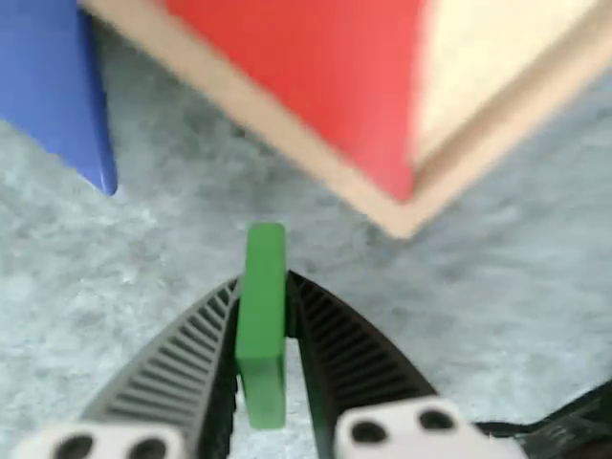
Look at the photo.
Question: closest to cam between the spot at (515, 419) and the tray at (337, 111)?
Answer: tray at (337, 111)

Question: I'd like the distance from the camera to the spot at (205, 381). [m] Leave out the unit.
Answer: 0.085

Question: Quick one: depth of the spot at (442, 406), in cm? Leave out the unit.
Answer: 7.5

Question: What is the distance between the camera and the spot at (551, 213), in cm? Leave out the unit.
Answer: 15.1

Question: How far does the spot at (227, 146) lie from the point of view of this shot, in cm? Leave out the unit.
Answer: 13.5

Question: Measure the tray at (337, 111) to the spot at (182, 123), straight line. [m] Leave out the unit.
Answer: 0.046

